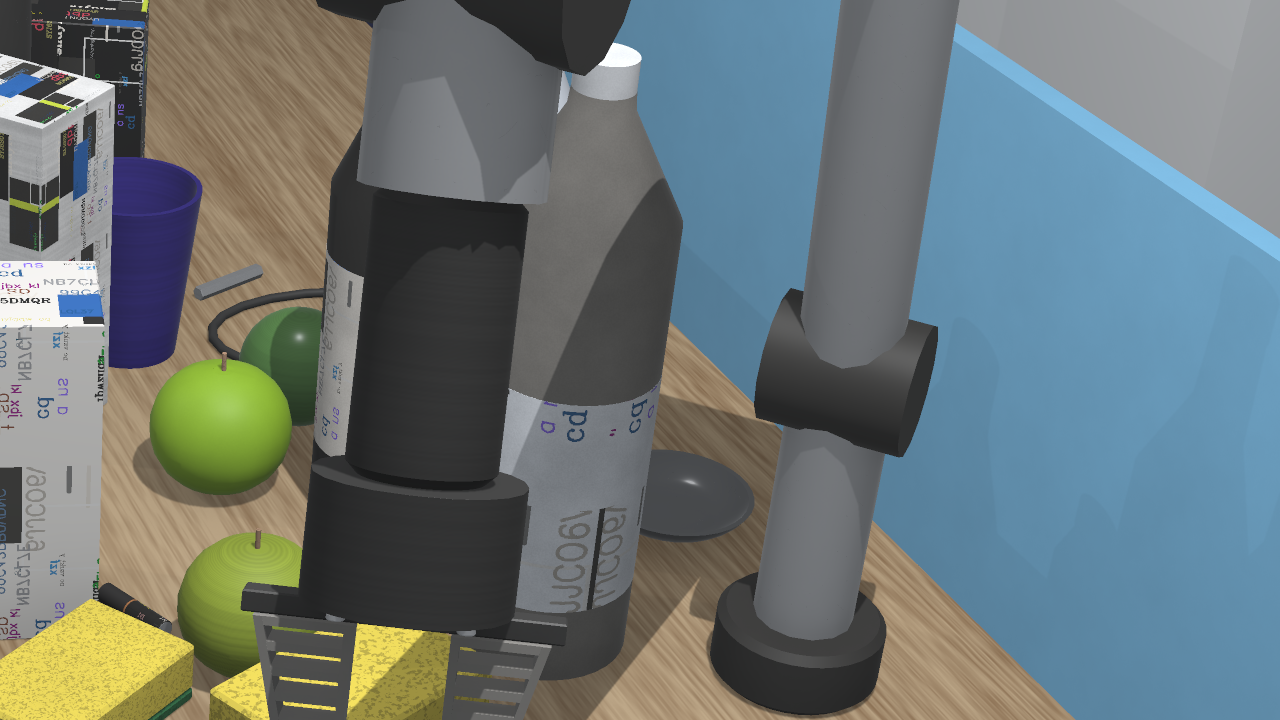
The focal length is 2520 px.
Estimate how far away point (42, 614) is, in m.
1.207
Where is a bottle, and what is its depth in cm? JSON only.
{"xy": [590, 364], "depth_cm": 115.1}
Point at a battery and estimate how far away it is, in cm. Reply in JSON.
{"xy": [131, 607], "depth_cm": 122.9}
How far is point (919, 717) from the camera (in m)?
1.244
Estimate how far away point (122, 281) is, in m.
1.418
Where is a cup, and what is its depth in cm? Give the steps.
Pixel: (149, 258)
Endpoints: (152, 365), (158, 160)
Span in pixels = √((158 - 152)² + (365 - 160)²) = 205 px
Real span ≈ 11.9 cm
Distance from the camera = focal length × real span / span in pixels = 2520 × 11.9 / 205 = 146.3 cm
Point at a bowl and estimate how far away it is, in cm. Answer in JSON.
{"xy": [692, 498], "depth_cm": 139.4}
